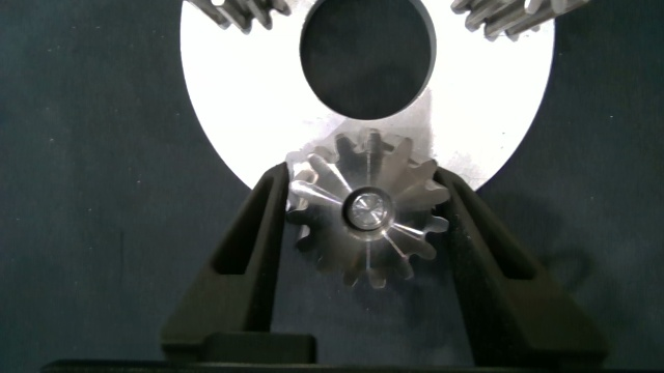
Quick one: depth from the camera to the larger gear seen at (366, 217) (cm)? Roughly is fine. 10 cm
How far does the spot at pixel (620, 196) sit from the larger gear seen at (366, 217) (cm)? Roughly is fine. 12 cm
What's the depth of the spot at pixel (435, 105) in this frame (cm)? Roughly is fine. 13 cm
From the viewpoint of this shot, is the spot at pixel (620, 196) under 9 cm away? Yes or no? no
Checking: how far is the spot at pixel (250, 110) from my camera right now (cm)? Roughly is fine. 13 cm
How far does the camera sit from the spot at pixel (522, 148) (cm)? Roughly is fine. 14 cm
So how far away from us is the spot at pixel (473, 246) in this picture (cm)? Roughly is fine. 9 cm
